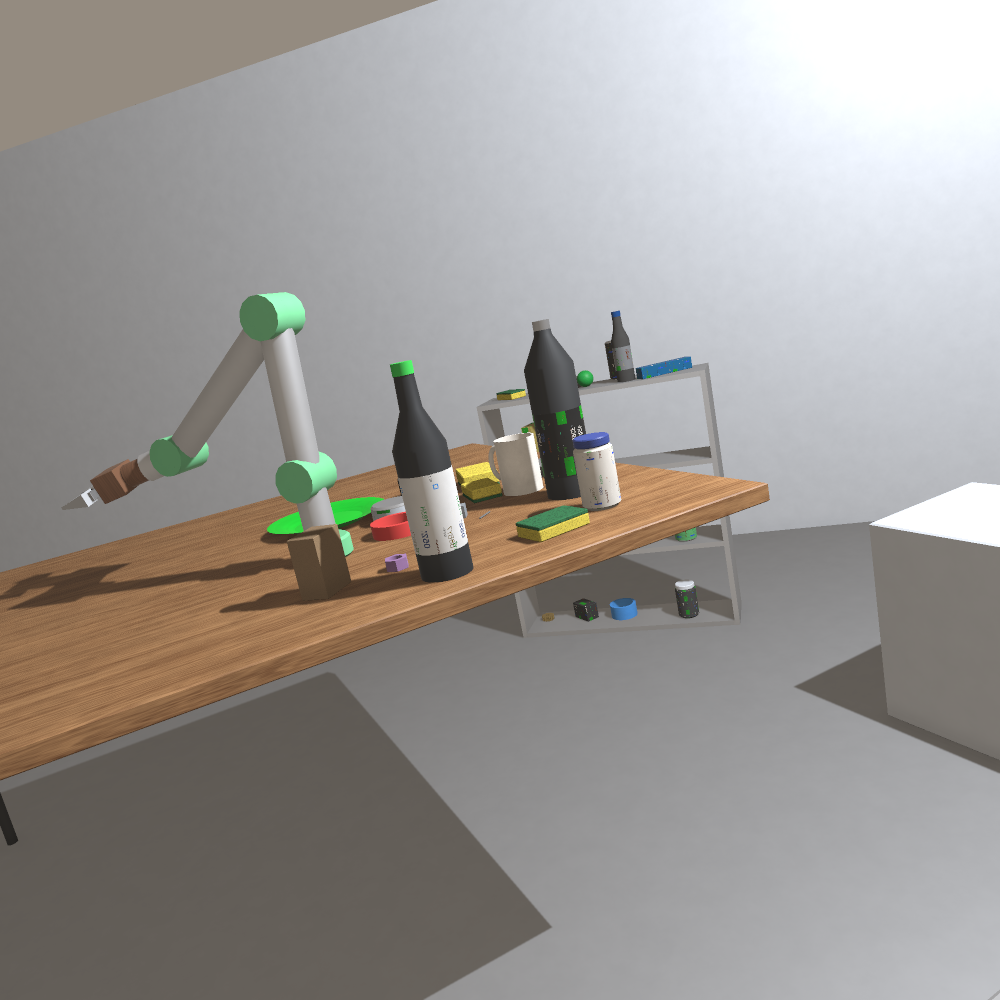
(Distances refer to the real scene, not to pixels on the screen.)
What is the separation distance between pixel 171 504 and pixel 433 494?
3953 mm

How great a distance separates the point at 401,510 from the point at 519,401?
1375mm

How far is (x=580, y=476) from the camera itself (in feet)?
4.347

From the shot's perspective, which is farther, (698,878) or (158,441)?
(698,878)

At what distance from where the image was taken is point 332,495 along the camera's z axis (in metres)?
1.934

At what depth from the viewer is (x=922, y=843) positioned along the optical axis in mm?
1649

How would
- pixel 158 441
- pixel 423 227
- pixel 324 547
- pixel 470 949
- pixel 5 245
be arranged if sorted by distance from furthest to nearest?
pixel 5 245
pixel 423 227
pixel 470 949
pixel 158 441
pixel 324 547

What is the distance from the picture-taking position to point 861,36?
10.129 ft

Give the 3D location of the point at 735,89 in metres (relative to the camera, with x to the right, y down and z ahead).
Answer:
(0.936, -1.631, 3.257)

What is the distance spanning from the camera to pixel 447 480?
1.111 meters

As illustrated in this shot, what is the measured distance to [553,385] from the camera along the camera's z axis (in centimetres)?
139.6

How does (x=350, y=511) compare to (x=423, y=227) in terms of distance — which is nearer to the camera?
(x=350, y=511)

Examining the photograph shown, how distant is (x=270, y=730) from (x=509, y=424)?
1.827 metres

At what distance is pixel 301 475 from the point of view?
4.290ft

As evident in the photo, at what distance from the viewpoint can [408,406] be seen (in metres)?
1.096

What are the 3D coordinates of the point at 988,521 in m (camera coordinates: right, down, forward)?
(1.099, 0.048, 1.845)

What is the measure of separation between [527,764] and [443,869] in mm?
428

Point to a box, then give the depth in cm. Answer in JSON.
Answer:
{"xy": [319, 562], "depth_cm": 114.2}
